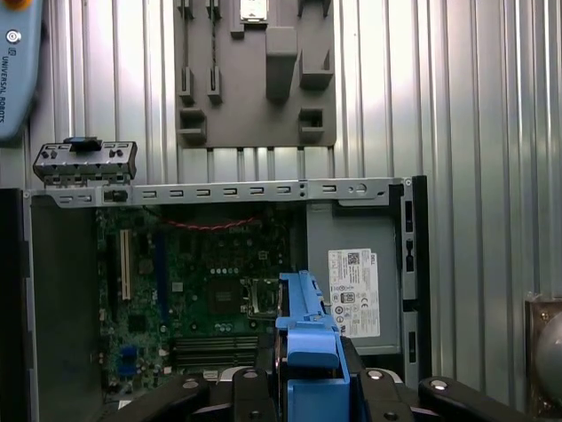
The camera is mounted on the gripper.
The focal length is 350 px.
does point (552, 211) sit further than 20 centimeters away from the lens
yes
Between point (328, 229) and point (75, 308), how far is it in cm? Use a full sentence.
The distance of point (75, 308) from point (328, 229) is about 29.1 centimeters.
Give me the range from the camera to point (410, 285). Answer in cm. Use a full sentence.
From the lens, point (410, 285) is about 29.7 centimeters away.
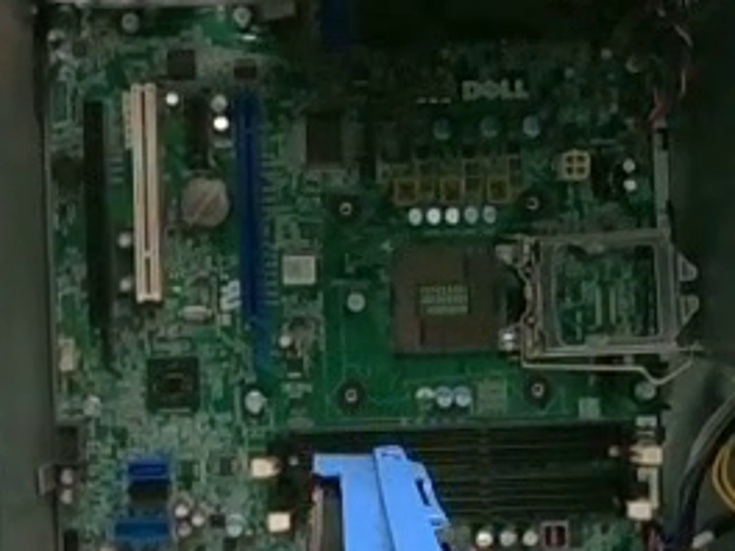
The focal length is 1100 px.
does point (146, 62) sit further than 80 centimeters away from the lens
no
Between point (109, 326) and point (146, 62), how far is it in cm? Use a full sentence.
The distance of point (146, 62) from point (109, 326) is about 10.8 centimeters.
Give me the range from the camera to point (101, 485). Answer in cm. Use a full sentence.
From the lens, point (101, 485) is about 44.2 centimeters away.
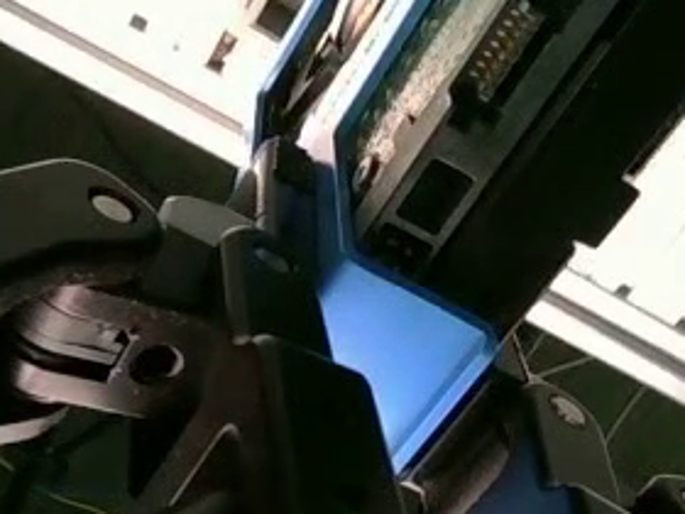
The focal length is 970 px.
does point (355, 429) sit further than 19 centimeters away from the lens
no
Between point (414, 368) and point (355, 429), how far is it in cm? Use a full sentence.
The distance of point (355, 429) from point (414, 368) is about 4.2 centimeters.
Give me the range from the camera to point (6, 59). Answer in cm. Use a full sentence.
From the lens, point (6, 59) is about 129.3 centimeters away.
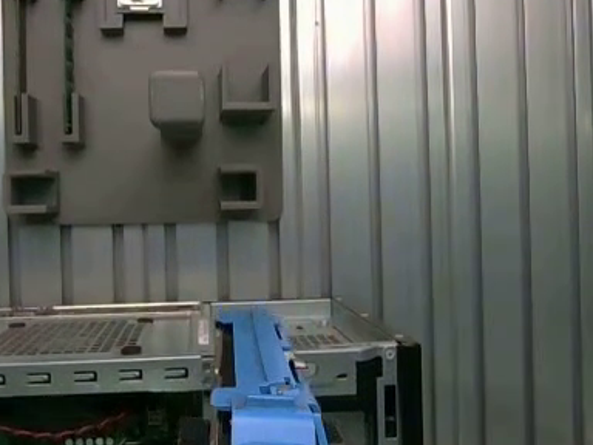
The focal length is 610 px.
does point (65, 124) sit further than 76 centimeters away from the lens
no
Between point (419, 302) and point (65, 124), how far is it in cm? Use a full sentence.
The distance of point (65, 124) from point (419, 302) is about 29.8 centimeters.
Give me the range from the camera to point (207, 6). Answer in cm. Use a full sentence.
From the lens, point (207, 6) is about 45.1 centimeters away.
